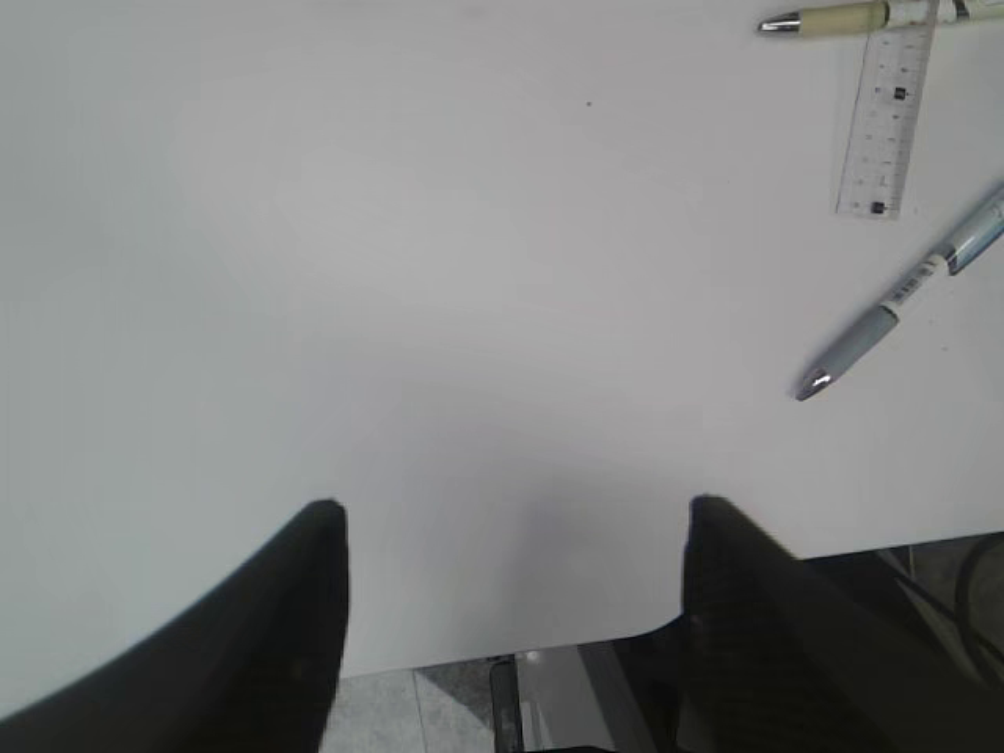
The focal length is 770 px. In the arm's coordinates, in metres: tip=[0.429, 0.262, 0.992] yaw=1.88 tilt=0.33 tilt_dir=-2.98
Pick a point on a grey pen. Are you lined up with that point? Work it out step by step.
Grey pen: at (970, 239)
Where the gripper would land: (483, 402)
Error right in the picture ≈ 0.218 m
Error up in the picture ≈ 0.075 m
Picture right, in the arm's axes = (cos(yaw), sin(yaw)) = (cos(1.88), sin(1.88)) = (-0.304, 0.953)
Picture up, in the arm's axes = (-sin(yaw), cos(yaw)) = (-0.953, -0.304)
Move = error right · picture right + error up · picture up = 0.218 · (-0.304, 0.953) + 0.075 · (-0.953, -0.304) = (-0.138, 0.185) m
New position = tip + move = (0.429, 0.262) + (-0.138, 0.185) = (0.291, 0.447) m
Length of the move = √((-0.138)² + 0.185²) = 0.231 m
Lined up (within 0.02 m)? 0.231 ≥ 0.02, so no
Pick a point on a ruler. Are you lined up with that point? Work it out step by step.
Ruler: at (898, 54)
Where the gripper would land: (483, 402)
Error right in the picture ≈ 0.185 m
Error up in the picture ≈ 0.158 m
Picture right, in the arm's axes = (cos(yaw), sin(yaw)) = (cos(1.88), sin(1.88)) = (-0.304, 0.953)
Picture up, in the arm's axes = (-sin(yaw), cos(yaw)) = (-0.953, -0.304)
Move = error right · picture right + error up · picture up = 0.185 · (-0.304, 0.953) + 0.158 · (-0.953, -0.304) = (-0.207, 0.128) m
New position = tip + move = (0.429, 0.262) + (-0.207, 0.128) = (0.222, 0.390) m
Length of the move = √((-0.207)² + 0.128²) = 0.243 m
Lined up (within 0.02 m)? 0.243 ≥ 0.02, so no
